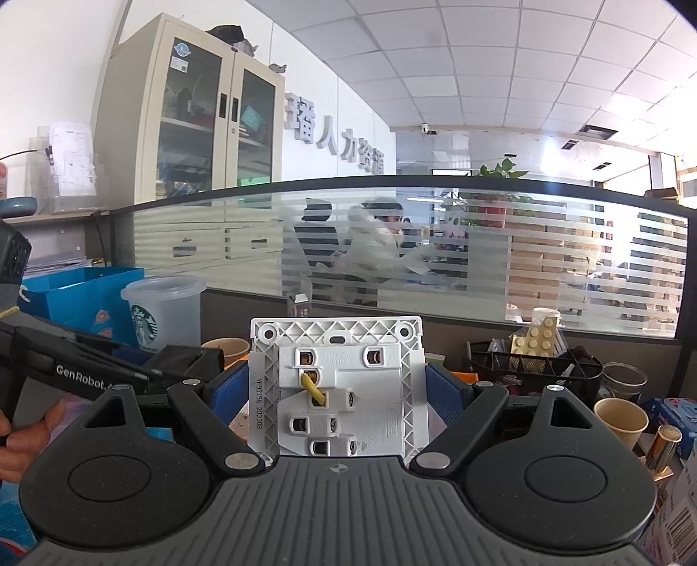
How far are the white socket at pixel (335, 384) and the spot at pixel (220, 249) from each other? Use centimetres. 61.0 centimetres
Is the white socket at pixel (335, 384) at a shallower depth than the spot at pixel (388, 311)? Yes
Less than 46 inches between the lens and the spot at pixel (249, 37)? No
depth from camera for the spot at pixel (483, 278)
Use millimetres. 450 millimetres
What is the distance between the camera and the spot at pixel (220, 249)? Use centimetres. 66.5 centimetres
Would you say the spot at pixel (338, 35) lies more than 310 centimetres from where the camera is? No
